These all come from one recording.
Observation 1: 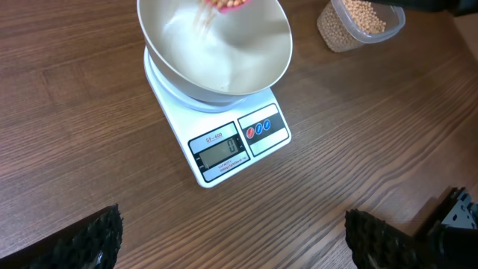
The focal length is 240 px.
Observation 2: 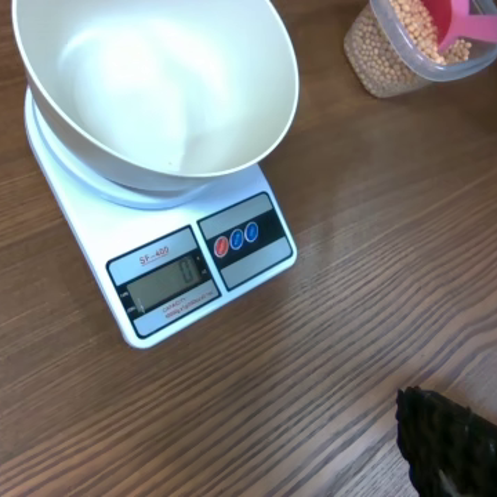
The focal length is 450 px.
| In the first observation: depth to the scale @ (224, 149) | 30.2 centimeters |
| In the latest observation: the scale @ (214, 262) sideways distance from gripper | 1.0 centimeters right |
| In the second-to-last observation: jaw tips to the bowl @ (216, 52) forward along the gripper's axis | 25.0 centimeters |
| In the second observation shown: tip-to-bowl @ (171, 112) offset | 2.0 centimeters left, 2.1 centimeters up, 25.3 centimeters forward |
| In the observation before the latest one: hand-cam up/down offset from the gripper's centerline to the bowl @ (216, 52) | 3.1 centimeters up |
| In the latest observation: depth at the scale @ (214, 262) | 31.8 centimeters |
